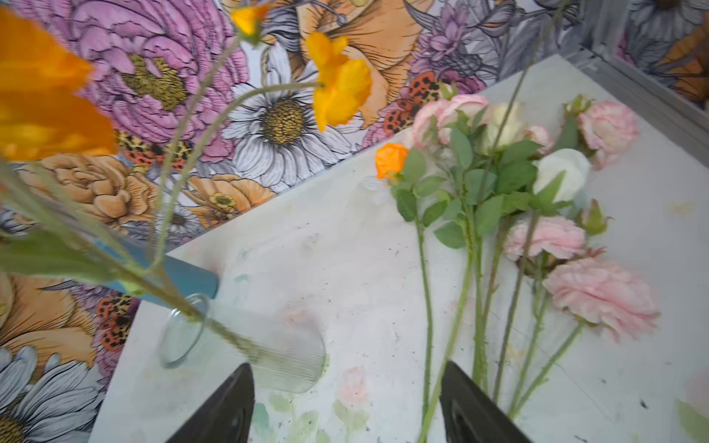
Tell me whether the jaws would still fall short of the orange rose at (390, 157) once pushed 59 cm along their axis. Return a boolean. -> False
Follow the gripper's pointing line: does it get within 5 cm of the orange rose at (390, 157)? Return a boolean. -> False
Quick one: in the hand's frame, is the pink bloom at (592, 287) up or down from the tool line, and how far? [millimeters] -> The gripper should go 56 mm down.
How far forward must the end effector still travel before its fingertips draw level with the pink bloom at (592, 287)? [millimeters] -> Estimated 121 mm.
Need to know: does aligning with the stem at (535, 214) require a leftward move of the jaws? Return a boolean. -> False
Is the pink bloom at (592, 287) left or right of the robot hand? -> Should be right.
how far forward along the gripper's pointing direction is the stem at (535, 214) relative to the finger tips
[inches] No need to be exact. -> 8 in.
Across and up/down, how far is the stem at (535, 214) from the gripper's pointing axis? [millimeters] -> It's 214 mm right and 23 mm down.
